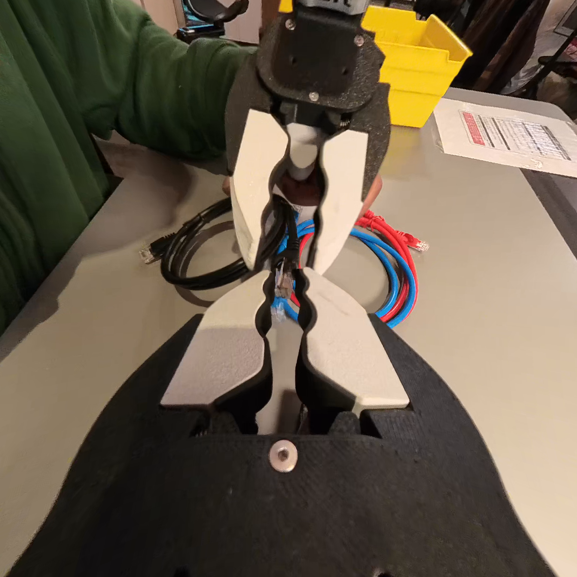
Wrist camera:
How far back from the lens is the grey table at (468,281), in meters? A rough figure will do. 0.26 meters
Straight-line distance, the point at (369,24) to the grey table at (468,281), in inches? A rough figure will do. 21 inches
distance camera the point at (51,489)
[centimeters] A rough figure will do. 15 centimeters
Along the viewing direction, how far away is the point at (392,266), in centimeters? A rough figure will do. 26 centimeters
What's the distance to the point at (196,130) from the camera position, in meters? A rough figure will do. 0.29 meters
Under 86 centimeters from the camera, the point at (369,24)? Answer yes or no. Yes
